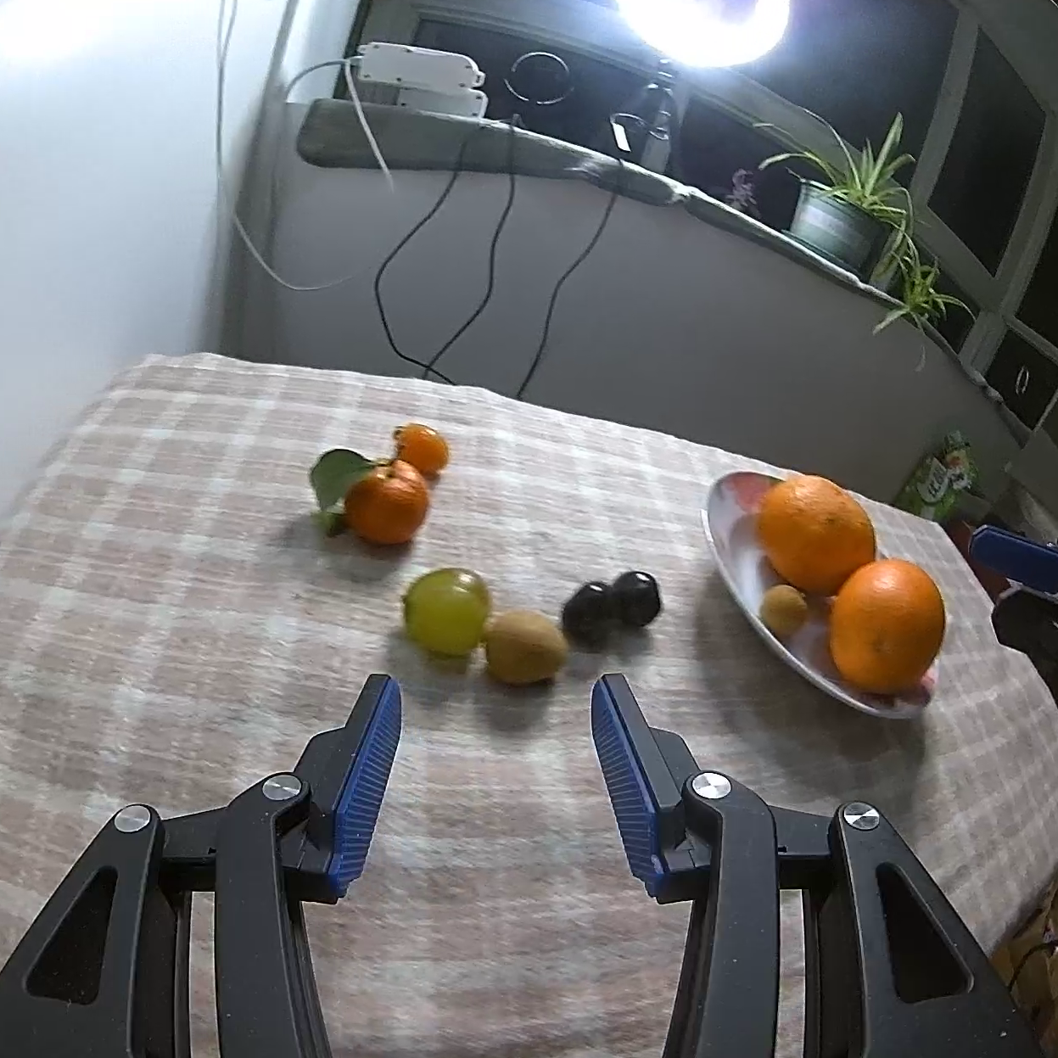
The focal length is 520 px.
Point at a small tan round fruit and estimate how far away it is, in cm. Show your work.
Position in the image: (523, 641)
Endpoints: (484, 647), (567, 647)
Apparent span = 567 - 484 = 83 px
Real span ~ 3.0 cm
Depth = focal length * real span / apparent span = 520 * 3.0 / 83 = 18.8 cm
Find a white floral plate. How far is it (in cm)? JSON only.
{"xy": [735, 500], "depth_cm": 28.4}
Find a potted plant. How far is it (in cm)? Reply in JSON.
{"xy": [853, 221], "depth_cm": 51.0}
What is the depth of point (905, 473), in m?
0.80
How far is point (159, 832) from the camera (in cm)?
6.4
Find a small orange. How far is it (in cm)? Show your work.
Position in the image: (386, 504)
Endpoints: (359, 534), (420, 473)
Apparent span = sqrt((420 - 359)**2 + (534 - 473)**2) = 86 px
Real span ~ 3.7 cm
Depth = focal length * real span / apparent span = 520 * 3.7 / 86 = 22.4 cm
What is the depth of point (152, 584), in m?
0.17
